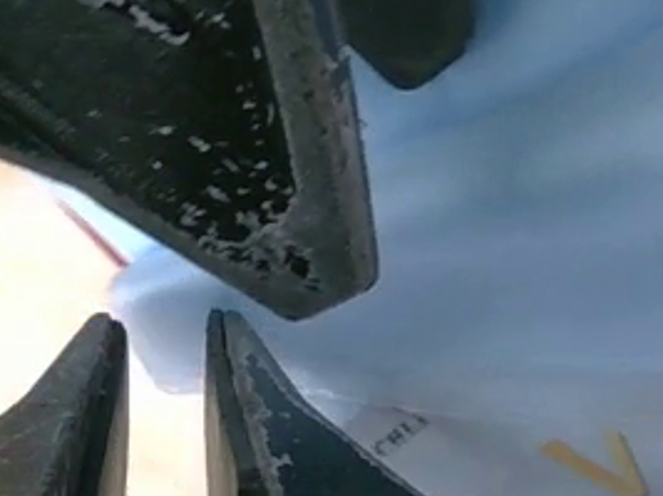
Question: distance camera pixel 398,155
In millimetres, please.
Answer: 144

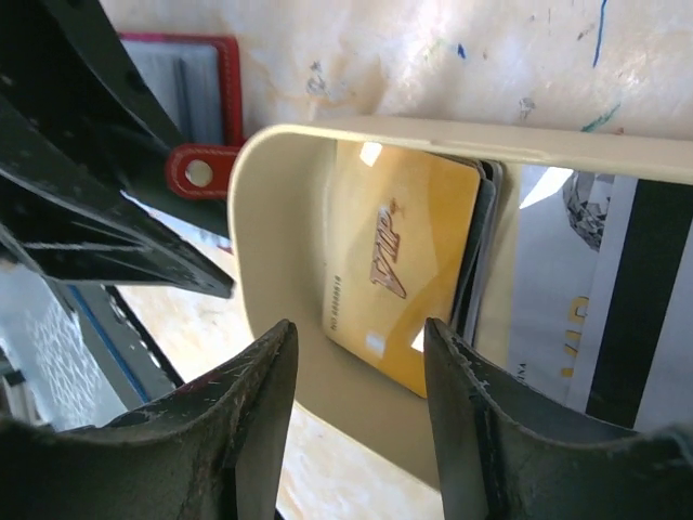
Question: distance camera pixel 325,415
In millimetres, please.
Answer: 167

